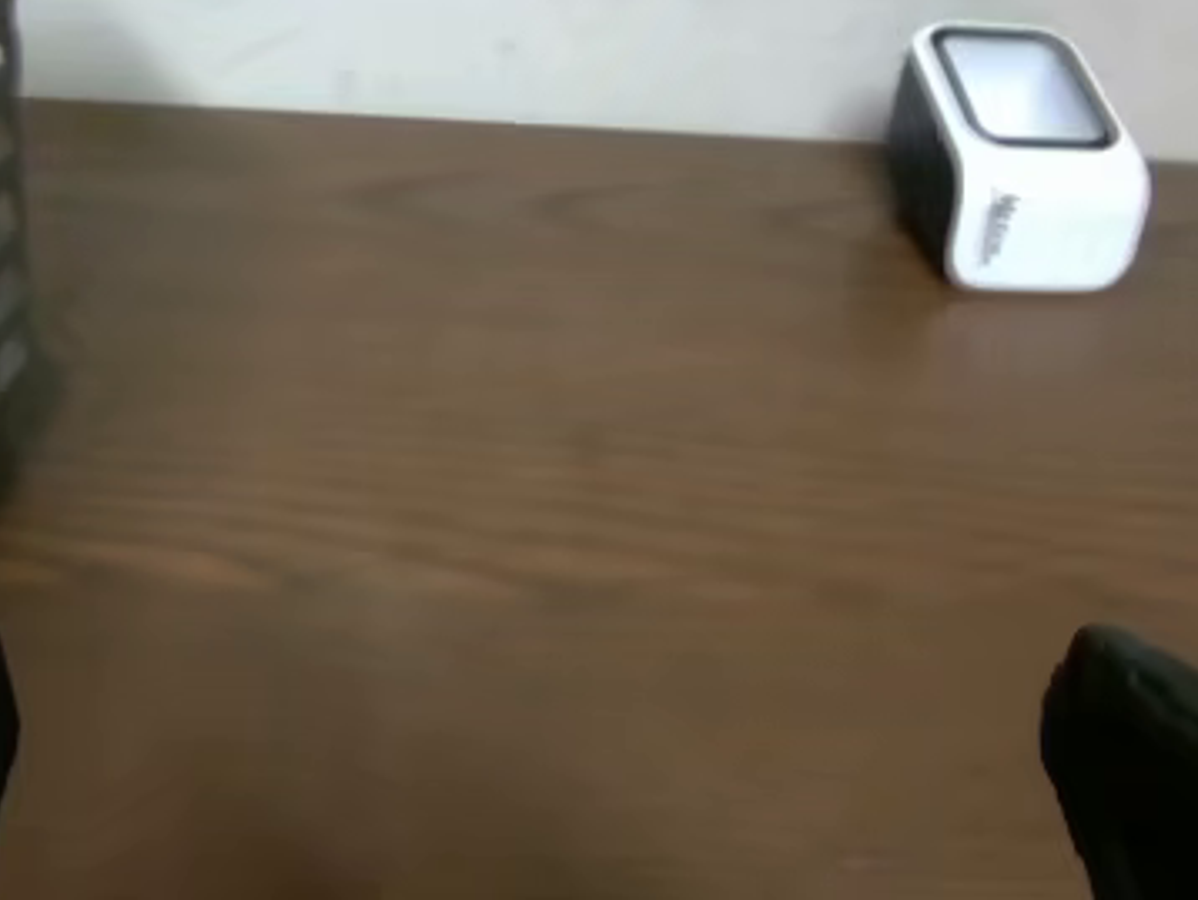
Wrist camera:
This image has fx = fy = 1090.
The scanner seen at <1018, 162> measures 12 cm across.
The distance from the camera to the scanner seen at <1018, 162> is 47 cm.
